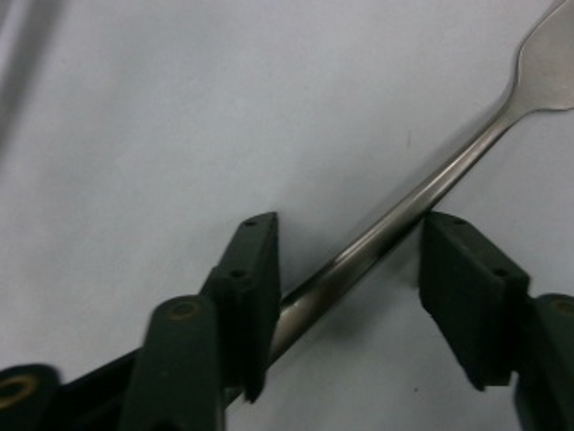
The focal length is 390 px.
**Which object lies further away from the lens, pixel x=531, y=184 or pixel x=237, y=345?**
pixel x=531, y=184

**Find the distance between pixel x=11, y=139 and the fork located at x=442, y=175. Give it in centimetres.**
11.4 cm

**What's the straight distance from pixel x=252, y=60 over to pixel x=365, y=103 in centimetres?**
3.1 cm

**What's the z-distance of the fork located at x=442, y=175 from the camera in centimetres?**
9.8 cm

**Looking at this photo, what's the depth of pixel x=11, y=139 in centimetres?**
10.9 cm

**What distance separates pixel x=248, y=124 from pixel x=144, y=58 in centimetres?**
3.1 cm

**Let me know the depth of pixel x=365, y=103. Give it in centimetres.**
9.9 cm

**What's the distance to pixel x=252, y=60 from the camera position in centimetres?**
10.0 cm

